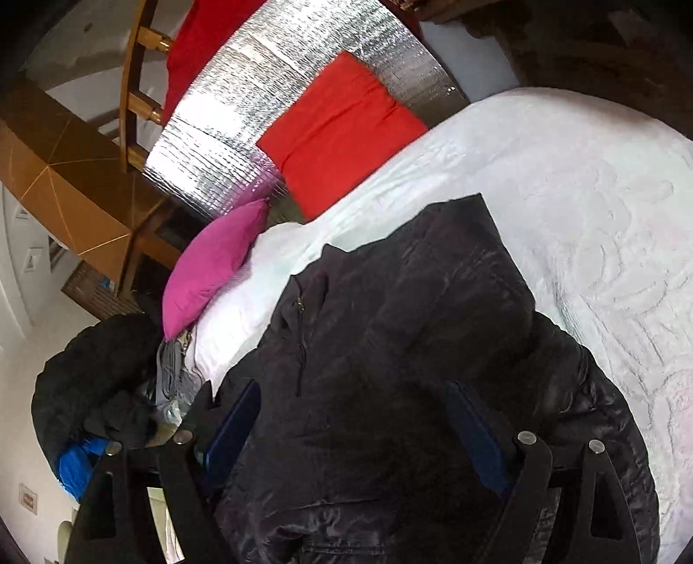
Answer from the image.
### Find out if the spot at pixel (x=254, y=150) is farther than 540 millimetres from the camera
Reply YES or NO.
YES

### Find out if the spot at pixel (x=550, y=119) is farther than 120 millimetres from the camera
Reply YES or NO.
YES

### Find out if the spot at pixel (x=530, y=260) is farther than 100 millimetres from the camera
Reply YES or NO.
YES

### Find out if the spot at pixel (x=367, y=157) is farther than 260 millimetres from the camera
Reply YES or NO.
YES

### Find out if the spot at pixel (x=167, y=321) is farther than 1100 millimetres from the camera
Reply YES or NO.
NO

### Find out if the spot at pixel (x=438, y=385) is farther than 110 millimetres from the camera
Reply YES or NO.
YES

